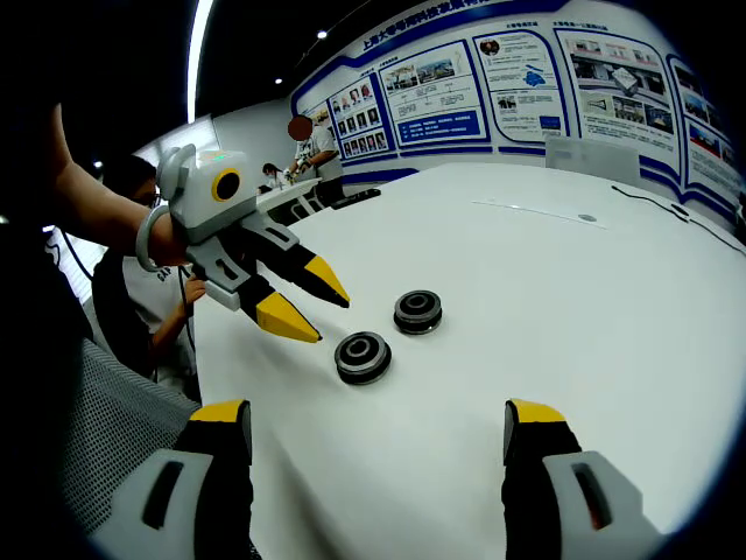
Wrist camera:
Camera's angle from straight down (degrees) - 60 degrees
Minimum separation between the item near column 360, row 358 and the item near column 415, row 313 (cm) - 2.6 cm
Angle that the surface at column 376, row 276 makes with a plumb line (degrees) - 90 degrees
